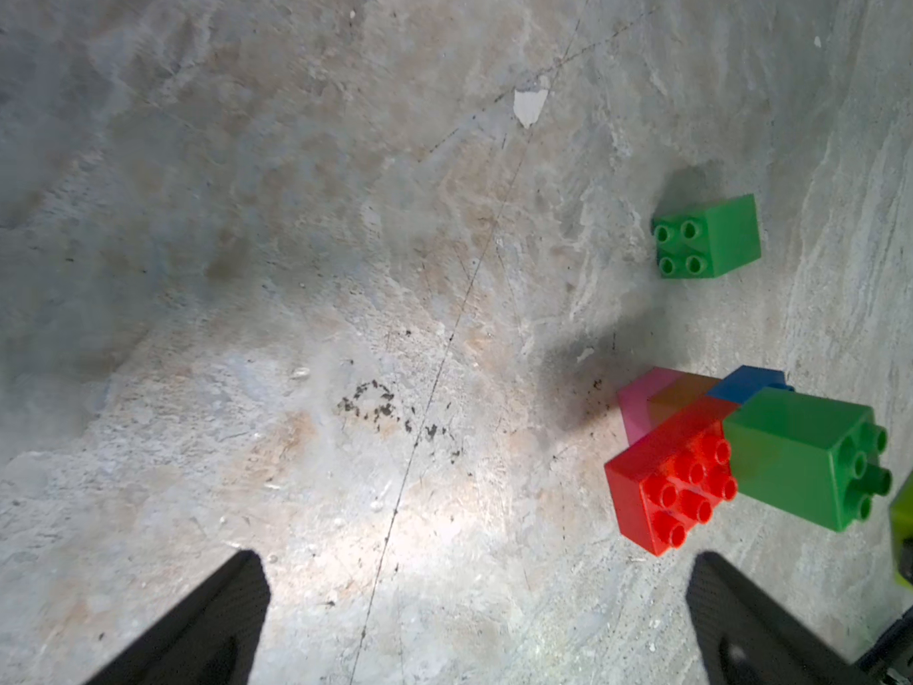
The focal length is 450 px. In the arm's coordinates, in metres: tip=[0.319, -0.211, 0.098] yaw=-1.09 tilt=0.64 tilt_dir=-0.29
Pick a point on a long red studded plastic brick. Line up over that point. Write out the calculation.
Long red studded plastic brick: at (668, 476)
Spot straight below the gripper: (370, 441)
Gap right in the picture ≈ 0.100 m
Gap up in the picture ≈ -0.012 m
Picture right, in the arm's axes = (cos(yaw), sin(yaw)) = (cos(-1.09), sin(-1.09)) = (0.462, -0.887)
Picture up, in the arm's axes = (-sin(yaw), cos(yaw)) = (0.887, 0.462)
Move = gap right * picture right + gap up * picture up = 0.100 * (0.462, -0.887) + (-0.012) * (0.887, 0.462) = (0.036, -0.094) m
Goal = tip + move = (0.319, -0.211) + (0.036, -0.094) = (0.355, -0.305) m
Distance to move = sqrt(0.036^2 + (-0.094)^2) = 0.101 m
Lined up to begin with (within 0.02 m)? 0.101 >= 0.02, so no
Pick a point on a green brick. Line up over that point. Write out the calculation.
Green brick: at (806, 443)
Spot straight below the gripper: (370, 441)
Gap right in the picture ≈ 0.132 m
Gap up in the picture ≈ 0.004 m
Picture right, in the arm's axes = (cos(yaw), sin(yaw)) = (cos(-1.09), sin(-1.09)) = (0.462, -0.887)
Picture up, in the arm's axes = (-sin(yaw), cos(yaw)) = (0.887, 0.462)
Move = gap right * picture right + gap up * picture up = 0.132 * (0.462, -0.887) + 0.004 * (0.887, 0.462) = (0.065, -0.115) m
Goal = tip + move = (0.319, -0.211) + (0.065, -0.115) = (0.384, -0.326) m
Distance to move = sqrt(0.065^2 + (-0.115)^2) = 0.132 m
Lined up to begin with (within 0.02 m)? 0.132 >= 0.02, so no
